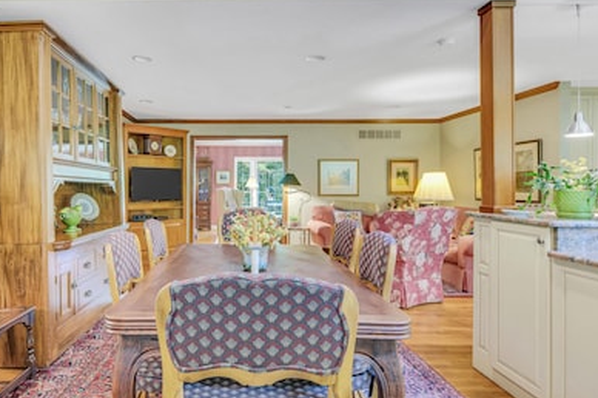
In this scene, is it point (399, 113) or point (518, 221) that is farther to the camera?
point (399, 113)

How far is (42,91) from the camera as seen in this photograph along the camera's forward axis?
2.49 metres

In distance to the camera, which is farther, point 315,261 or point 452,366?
point 452,366

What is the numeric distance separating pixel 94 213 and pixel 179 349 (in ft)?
11.2

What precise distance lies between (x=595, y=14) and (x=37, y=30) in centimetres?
411

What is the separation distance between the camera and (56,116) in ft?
9.20

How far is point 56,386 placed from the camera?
7.58ft

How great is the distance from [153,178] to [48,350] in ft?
12.9

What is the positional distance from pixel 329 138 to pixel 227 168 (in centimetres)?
516

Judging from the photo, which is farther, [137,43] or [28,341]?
[137,43]

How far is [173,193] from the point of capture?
254 inches

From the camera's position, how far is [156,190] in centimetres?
619

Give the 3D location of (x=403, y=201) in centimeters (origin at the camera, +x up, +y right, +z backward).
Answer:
(-3, 175, -762)

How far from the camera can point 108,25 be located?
276 cm

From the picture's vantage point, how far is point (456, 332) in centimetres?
383

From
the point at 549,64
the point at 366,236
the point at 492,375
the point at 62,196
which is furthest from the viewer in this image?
the point at 549,64

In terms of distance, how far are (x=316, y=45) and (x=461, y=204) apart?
195 inches

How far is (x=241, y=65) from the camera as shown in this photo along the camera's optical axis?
4007 mm

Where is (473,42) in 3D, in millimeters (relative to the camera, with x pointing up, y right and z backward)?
(1361, 1447, -3736)

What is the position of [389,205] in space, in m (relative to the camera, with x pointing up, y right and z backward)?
(-0.12, 1.56, -7.84)

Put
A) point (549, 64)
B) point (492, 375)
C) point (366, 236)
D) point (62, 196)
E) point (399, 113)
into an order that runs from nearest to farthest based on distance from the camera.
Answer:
point (366, 236)
point (492, 375)
point (62, 196)
point (549, 64)
point (399, 113)

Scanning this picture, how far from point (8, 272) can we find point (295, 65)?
3.20 m

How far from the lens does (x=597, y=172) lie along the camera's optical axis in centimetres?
269
